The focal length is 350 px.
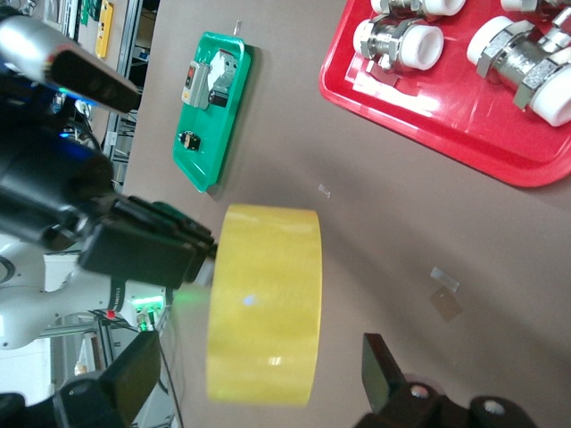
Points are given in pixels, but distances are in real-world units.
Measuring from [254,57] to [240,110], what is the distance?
0.11 m

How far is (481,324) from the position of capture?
323 millimetres

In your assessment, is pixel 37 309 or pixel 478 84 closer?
pixel 478 84

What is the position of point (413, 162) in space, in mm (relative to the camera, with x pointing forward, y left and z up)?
(391, -143, 60)

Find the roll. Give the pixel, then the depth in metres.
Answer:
(264, 299), 0.145 metres

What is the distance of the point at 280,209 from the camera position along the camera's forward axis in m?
0.17

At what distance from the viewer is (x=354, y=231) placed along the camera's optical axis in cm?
45.3

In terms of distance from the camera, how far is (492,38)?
0.938 feet

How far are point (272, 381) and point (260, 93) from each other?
600mm

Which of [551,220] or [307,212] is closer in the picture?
[307,212]

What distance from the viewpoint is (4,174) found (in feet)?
0.67

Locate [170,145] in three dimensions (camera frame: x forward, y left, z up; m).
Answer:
(1.046, 0.355, 0.212)

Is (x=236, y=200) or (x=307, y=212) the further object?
(x=236, y=200)

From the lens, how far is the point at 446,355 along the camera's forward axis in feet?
1.14

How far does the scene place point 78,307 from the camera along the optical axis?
83.2 centimetres

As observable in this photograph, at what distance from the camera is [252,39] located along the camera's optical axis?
0.70 m

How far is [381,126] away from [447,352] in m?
0.27

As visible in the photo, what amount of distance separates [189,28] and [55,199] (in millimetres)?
950
